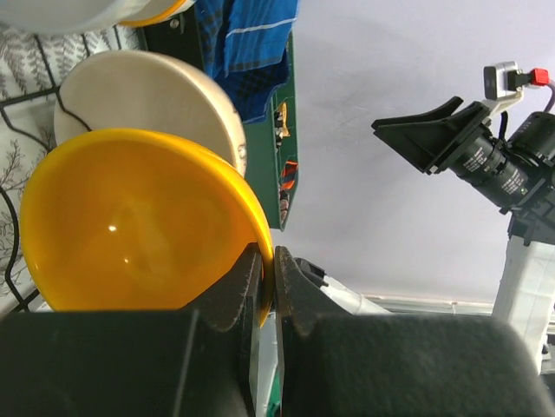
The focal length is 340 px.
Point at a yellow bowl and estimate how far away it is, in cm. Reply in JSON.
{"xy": [137, 217], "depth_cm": 17.2}
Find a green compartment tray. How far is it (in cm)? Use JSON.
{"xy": [266, 161], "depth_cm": 49.7}
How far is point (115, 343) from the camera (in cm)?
3.2
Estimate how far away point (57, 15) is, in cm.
12.7
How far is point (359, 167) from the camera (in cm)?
72.0
